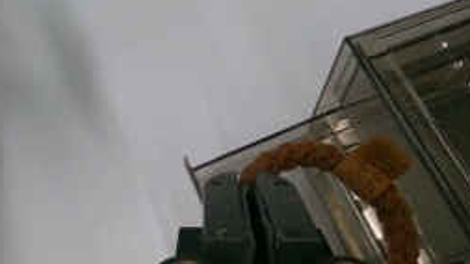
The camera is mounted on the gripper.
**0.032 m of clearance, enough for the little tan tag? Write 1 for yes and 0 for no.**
1

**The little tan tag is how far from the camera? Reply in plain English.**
From the look of it, the little tan tag is 0.087 m from the camera.

